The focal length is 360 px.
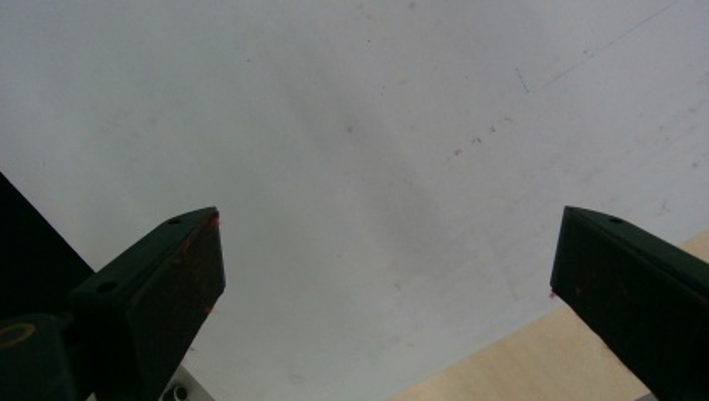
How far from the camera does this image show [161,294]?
0.206 feet

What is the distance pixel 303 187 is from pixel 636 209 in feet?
0.76

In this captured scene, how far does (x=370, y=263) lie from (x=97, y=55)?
22.7cm

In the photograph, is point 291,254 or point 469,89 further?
point 291,254

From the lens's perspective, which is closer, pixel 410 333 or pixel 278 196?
pixel 278 196

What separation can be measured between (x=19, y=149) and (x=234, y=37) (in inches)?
6.75

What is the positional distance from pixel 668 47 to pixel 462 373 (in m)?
0.28

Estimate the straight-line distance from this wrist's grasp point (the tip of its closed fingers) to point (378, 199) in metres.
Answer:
0.14

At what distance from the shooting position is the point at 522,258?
0.863 feet

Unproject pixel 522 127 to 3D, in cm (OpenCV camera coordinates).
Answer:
(11.0, -4.7, 23.7)

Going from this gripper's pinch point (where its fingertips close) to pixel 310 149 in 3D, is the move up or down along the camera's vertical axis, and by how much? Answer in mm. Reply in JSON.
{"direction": "up", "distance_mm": 41}

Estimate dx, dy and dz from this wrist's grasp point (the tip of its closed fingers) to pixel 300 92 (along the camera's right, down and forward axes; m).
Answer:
(-0.043, -0.076, 0.122)

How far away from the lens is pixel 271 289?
275mm

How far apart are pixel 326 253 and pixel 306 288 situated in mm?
33

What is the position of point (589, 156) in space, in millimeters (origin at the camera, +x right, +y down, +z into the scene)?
(157, -29, 241)

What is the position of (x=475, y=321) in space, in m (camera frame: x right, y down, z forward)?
(0.094, 0.094, 0.279)

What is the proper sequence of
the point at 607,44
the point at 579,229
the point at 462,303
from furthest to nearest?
the point at 462,303, the point at 607,44, the point at 579,229

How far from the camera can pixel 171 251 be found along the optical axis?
0.221ft

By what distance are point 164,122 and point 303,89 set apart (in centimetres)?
9.6

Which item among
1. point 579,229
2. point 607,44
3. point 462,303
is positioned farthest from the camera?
point 462,303

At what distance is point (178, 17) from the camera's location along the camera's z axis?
0.22 meters

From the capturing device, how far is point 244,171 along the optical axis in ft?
0.82

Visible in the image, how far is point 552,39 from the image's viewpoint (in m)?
0.22

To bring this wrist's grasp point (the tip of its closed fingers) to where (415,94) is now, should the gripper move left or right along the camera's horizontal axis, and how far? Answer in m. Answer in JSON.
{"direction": "right", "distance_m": 0.031}

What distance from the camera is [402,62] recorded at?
0.23m

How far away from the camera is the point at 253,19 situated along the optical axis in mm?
222

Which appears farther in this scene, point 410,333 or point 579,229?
point 410,333
